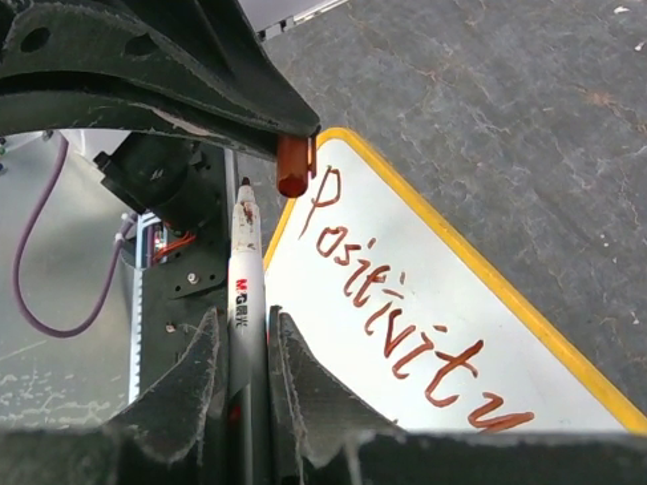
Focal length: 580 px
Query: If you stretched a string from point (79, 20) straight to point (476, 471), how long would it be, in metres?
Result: Looks like 0.132 m.
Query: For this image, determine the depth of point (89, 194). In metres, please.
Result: Close to 0.702 m.
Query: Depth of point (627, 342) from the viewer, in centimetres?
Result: Roughly 40.1 cm from the viewpoint.
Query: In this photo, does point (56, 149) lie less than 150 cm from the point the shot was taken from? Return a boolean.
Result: True
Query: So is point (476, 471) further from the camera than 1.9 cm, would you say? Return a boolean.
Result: True
